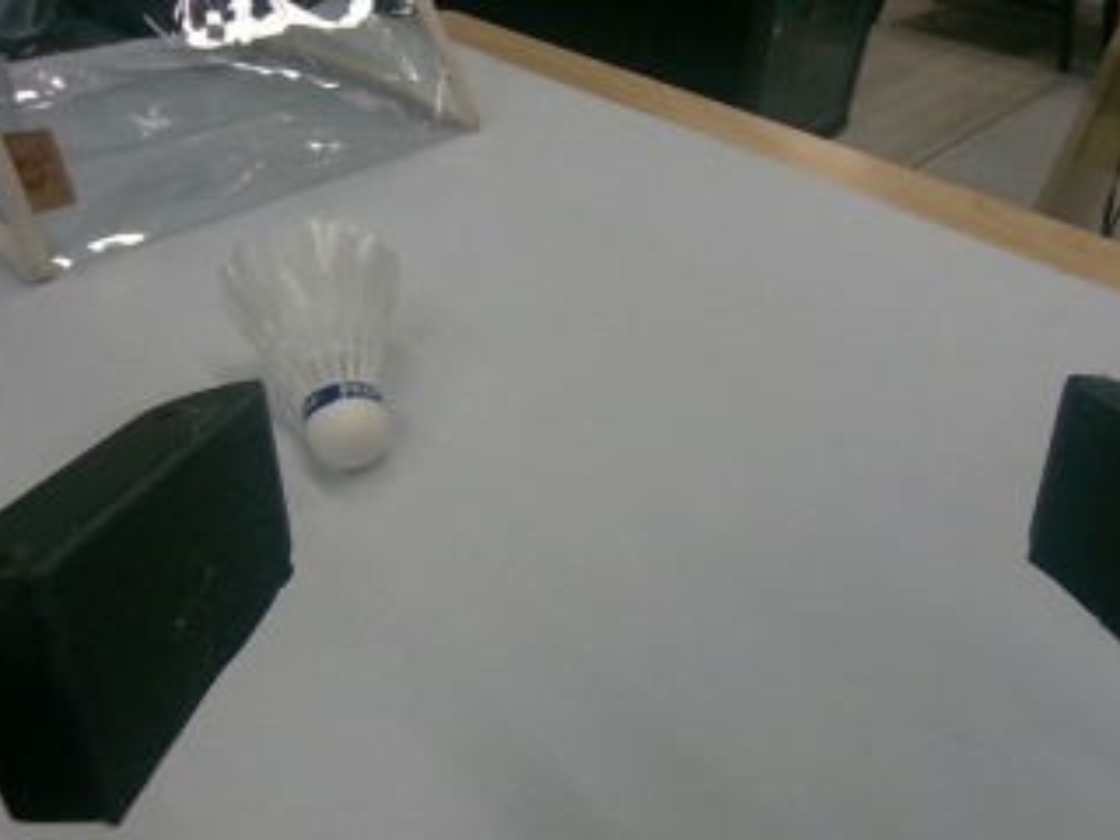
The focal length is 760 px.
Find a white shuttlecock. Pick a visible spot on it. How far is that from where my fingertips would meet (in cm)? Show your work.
Where the fingertips would meet: at (663, 478), depth: about 11.2 cm
White shuttlecock: at (323, 330), depth: about 25.1 cm
Ahead = object depth - fingertip depth = 25.1 - 11.2 = 13.9 cm
Right of the fingertips: about -10.1 cm
Down from the fingertips: about -3.9 cm
Distance = sqrt(ahead^2 + right^2 + down^2) = sqrt(13.9^2 + (-10.1)^2 + (-3.9)^2) = 17.6 cm
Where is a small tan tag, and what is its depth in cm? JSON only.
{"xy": [33, 169], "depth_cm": 30.8}
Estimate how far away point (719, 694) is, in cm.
19.9
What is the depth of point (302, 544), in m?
0.230
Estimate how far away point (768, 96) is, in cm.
167.2
